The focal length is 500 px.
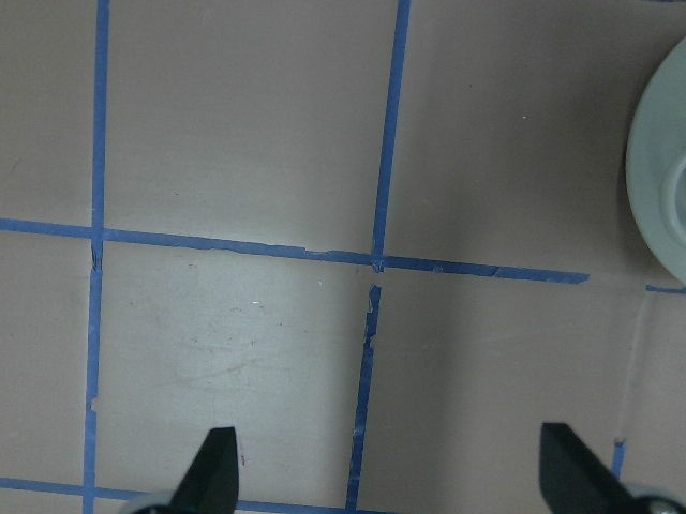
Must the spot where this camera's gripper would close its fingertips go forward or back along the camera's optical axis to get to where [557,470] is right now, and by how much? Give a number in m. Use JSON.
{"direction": "back", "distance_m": 0.028}

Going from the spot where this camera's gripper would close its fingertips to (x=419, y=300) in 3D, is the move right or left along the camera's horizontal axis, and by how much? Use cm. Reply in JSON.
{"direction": "right", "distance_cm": 5.1}

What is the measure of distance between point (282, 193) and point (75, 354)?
0.752 feet

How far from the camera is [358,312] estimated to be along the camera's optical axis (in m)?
0.43

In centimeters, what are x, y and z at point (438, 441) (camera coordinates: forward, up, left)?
(44.7, -16.4, -8.4)

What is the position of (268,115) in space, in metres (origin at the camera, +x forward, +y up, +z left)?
(0.405, 0.117, 0.063)

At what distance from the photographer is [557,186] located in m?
0.41

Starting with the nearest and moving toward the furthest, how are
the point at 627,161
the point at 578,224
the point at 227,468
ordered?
the point at 227,468, the point at 627,161, the point at 578,224

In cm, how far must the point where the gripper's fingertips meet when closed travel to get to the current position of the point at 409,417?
29.8

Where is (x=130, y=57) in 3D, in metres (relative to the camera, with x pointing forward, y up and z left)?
(0.397, 0.162, 0.172)

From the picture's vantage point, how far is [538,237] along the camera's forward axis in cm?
42.1

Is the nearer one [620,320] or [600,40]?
[600,40]

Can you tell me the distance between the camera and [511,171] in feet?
1.36

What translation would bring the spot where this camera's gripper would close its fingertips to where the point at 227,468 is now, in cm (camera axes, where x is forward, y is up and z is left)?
(-2.5, 0.0, 4.5)

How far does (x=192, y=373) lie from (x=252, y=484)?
0.383 feet

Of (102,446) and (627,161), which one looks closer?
(627,161)

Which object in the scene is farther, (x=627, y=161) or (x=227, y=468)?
(x=627, y=161)

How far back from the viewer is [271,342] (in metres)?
0.43

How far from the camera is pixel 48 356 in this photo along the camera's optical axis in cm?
43.1

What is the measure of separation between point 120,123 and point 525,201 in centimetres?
34.0

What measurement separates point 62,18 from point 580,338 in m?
0.50

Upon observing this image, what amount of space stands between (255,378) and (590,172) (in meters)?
0.33

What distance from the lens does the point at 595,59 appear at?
40.1 centimetres

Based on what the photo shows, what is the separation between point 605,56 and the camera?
1.315 feet

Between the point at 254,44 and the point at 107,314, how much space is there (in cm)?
25.7

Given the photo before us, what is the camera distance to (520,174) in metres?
0.41

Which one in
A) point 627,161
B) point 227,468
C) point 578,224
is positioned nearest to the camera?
point 227,468
